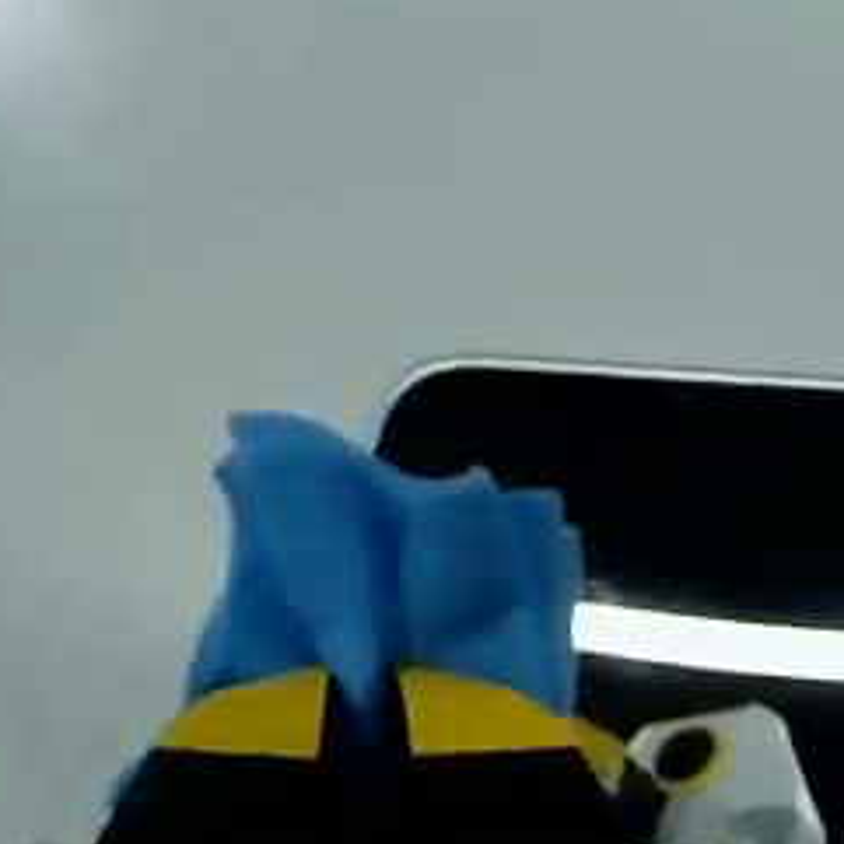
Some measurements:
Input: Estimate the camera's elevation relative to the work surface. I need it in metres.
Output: 0.140
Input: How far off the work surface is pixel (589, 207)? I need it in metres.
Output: 0.000
